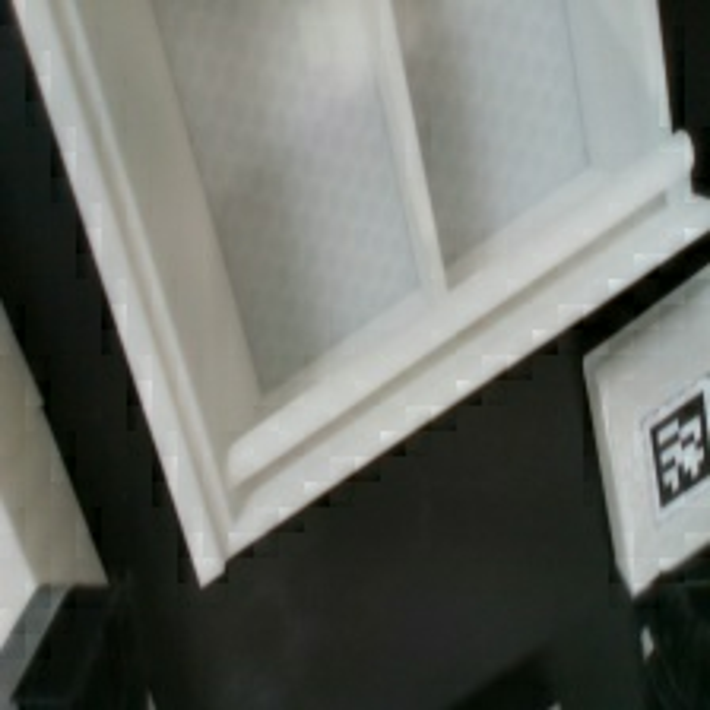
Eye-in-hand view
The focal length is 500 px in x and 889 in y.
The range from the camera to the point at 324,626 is 19.9 cm.
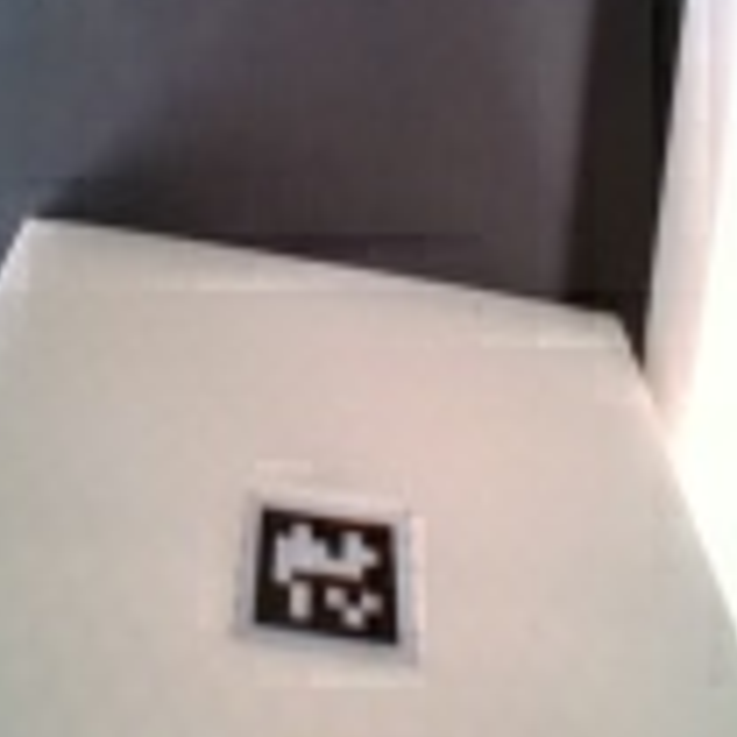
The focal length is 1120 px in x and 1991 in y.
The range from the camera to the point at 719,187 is 19.3 cm.
